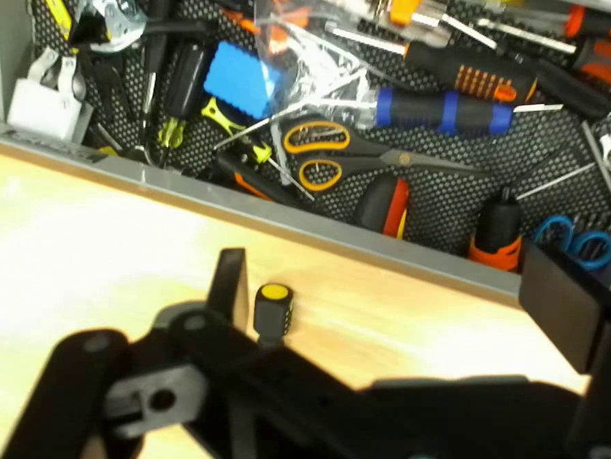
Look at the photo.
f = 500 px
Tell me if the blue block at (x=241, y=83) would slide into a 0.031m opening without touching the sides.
No.
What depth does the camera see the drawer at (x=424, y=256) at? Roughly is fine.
44cm.
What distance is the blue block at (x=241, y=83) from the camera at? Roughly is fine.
It's about 44cm away.
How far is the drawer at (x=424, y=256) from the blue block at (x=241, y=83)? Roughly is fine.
Straight line: 22cm.
